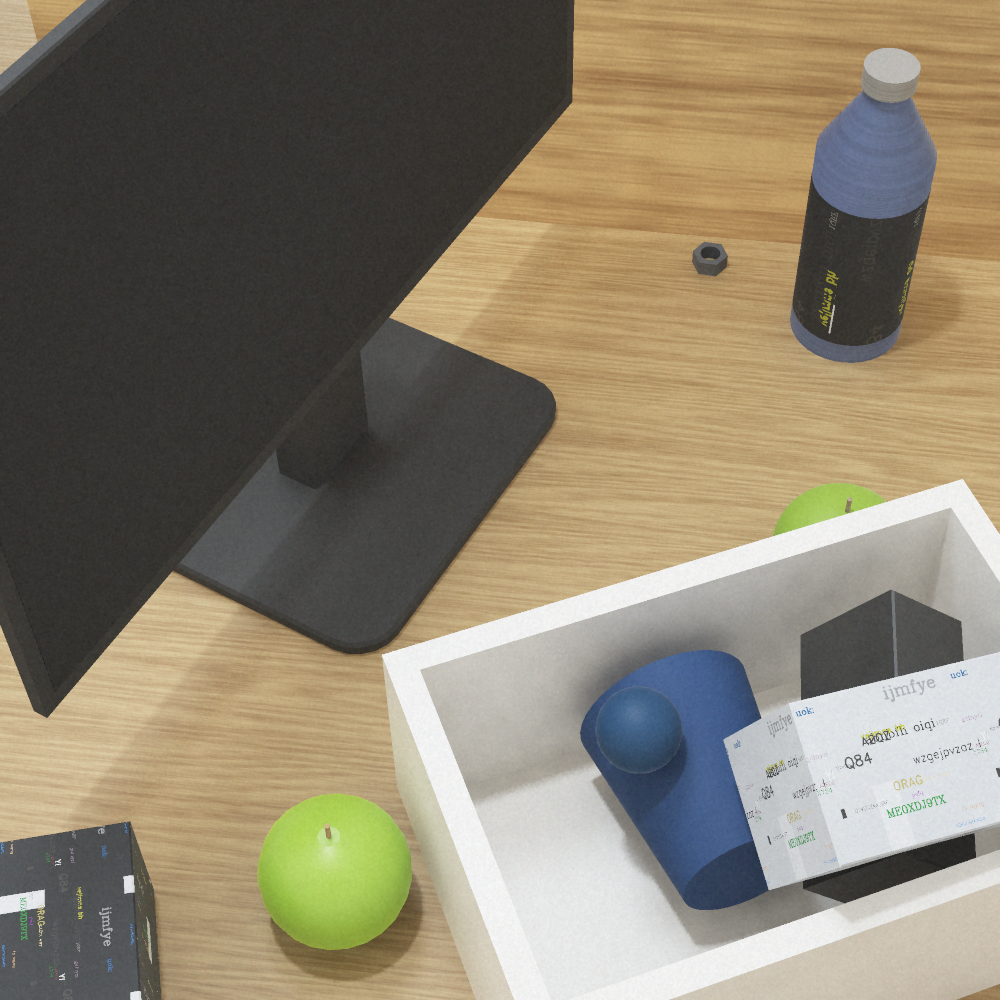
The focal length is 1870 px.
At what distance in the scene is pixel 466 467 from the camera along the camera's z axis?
1.075 meters

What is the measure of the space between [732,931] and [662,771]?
94 millimetres

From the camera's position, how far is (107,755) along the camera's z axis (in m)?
0.971

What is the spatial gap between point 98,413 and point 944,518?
0.408m

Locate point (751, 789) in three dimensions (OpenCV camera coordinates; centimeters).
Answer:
(11.0, 12.6, 81.7)

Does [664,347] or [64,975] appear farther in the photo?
[664,347]

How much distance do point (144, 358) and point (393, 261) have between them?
8.71 inches

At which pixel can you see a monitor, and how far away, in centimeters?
(251,308), 89.6 centimeters

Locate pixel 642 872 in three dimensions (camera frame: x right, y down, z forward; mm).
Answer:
(70, 183, 921)

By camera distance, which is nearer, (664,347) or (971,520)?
(971,520)

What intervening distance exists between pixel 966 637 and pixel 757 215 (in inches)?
18.73

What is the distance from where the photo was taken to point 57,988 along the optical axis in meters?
0.816

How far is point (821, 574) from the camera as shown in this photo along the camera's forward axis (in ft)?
3.009

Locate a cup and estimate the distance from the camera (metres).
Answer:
[694, 781], 0.863 metres

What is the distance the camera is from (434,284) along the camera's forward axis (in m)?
1.182

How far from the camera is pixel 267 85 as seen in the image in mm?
830

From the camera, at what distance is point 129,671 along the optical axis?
100.3 centimetres

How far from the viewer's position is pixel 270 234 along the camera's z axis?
34.82 inches

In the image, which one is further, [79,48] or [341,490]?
[341,490]
